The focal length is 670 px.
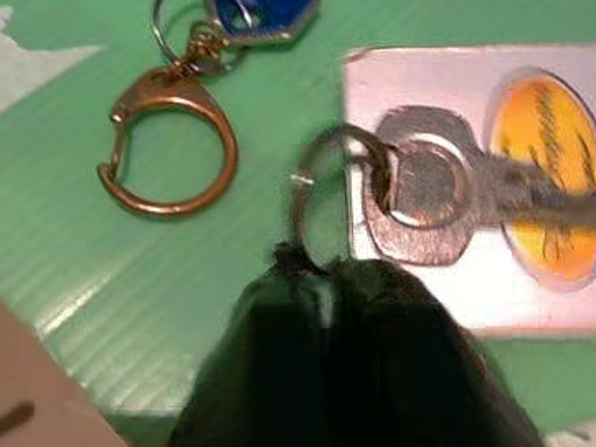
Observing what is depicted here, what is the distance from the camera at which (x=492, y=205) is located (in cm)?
11.2

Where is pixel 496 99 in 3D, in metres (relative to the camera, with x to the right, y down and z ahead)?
(0.035, -0.022, 0.120)

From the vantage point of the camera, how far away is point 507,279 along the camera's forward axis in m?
0.108

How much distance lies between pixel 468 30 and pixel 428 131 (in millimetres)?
26

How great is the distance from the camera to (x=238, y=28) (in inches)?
4.97

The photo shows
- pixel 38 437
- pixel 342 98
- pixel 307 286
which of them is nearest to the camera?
pixel 307 286

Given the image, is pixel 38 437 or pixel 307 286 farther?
pixel 38 437

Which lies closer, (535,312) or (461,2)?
(535,312)

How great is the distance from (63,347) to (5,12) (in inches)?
2.68

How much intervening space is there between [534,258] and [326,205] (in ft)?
0.116

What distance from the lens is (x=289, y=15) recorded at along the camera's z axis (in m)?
0.127

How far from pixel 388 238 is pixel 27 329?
61 millimetres

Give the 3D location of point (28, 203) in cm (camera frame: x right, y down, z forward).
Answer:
(-4.6, -0.3, 11.3)

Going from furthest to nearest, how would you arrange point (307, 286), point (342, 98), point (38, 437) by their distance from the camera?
point (38, 437) → point (342, 98) → point (307, 286)

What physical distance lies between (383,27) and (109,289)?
0.233ft

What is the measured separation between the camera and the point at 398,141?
11.6 cm

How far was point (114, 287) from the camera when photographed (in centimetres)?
10.8

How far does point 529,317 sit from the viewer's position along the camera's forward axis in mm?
105

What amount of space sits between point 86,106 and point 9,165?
0.057ft

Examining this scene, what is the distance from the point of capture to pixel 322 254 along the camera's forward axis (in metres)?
0.114

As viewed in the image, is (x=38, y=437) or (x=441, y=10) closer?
(x=441, y=10)

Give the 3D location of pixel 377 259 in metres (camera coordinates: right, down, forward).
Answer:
(0.013, 0.006, 0.107)

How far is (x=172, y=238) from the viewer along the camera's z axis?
0.111 metres
